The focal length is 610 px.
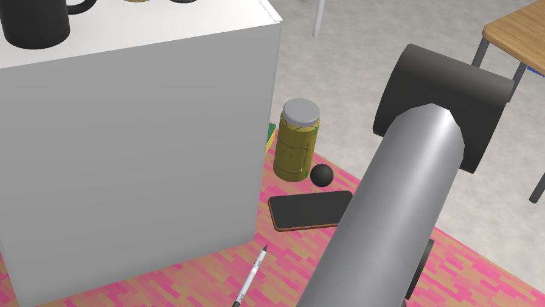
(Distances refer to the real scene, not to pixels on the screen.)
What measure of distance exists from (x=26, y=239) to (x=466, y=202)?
1.57m

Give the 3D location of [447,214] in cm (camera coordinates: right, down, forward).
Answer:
(57.0, 19.7, 199.0)

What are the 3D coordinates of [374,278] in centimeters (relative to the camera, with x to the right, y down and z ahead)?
(7.1, 8.7, 42.5)

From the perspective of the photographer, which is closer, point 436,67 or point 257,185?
point 436,67

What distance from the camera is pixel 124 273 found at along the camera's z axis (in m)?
0.93

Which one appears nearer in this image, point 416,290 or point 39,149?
point 39,149

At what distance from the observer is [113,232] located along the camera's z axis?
85.5cm

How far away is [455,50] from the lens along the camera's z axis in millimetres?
2678

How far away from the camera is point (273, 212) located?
1.06 m

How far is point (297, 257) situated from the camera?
1005mm

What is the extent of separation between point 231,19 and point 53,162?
26.9 cm

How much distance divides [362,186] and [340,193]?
627 mm

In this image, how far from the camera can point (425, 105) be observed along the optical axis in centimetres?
51.0

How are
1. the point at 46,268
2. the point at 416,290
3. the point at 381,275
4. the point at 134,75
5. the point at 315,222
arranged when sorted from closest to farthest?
the point at 381,275, the point at 134,75, the point at 46,268, the point at 416,290, the point at 315,222

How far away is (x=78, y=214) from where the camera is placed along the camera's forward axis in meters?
0.80

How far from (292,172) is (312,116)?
4.79 inches

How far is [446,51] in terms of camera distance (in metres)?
2.67
